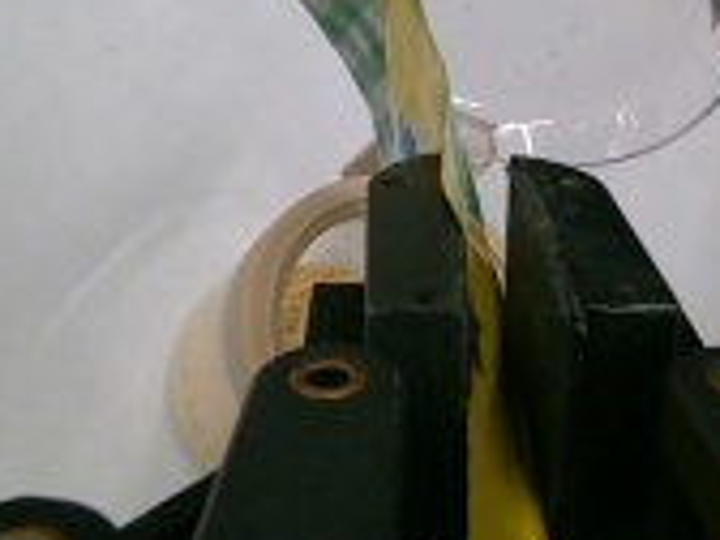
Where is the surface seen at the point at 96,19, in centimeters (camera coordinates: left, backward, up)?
(9.1, -32.1, 8.7)

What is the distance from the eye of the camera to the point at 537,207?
98mm

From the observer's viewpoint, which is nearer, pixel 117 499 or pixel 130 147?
pixel 117 499

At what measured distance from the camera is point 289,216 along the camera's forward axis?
226 millimetres

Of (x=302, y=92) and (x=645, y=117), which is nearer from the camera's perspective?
(x=645, y=117)

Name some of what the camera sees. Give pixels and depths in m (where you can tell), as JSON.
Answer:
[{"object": "clear round lid", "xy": [627, 19]}, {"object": "tape roll", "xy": [259, 323], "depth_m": 0.215}]

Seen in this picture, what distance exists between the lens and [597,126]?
0.735 ft

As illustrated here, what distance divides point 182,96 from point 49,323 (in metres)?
0.09

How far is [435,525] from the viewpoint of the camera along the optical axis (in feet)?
0.27

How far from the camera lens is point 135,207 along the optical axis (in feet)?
1.02

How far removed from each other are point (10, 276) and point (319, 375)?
0.780 feet

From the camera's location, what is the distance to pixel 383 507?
2.40 inches

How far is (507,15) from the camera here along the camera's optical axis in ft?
0.69

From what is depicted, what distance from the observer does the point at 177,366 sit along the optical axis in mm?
301

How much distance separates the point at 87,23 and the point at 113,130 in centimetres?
4.0

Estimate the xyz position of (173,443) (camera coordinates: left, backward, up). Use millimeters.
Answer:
(58, -295, -54)

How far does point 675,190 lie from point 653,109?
19.4 centimetres

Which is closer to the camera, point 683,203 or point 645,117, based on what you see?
point 645,117
